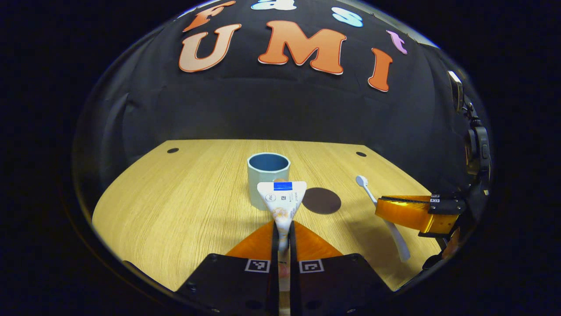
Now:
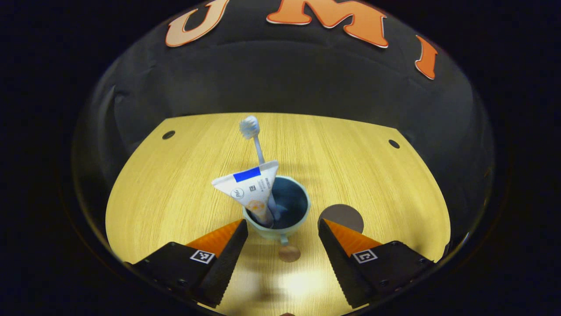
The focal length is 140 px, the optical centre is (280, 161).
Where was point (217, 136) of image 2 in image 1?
[216, 153]
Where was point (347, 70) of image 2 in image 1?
[314, 101]
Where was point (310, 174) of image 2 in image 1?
[291, 174]
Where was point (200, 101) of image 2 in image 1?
[203, 126]
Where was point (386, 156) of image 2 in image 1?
[355, 161]
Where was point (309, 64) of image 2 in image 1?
[286, 99]
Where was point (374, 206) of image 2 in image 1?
[348, 191]
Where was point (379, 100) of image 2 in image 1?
[343, 121]
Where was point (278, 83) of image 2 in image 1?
[264, 114]
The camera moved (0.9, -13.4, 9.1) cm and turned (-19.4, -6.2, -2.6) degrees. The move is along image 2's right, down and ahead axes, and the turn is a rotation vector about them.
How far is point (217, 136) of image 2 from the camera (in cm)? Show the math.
Match in image 1: (216, 153)
Lens distortion: too large to triangulate
Estimated depth ≈ 41.7 cm
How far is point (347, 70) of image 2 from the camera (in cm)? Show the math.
Match in image 1: (314, 101)
Lens distortion: too large to triangulate
Estimated depth ≈ 32.2 cm
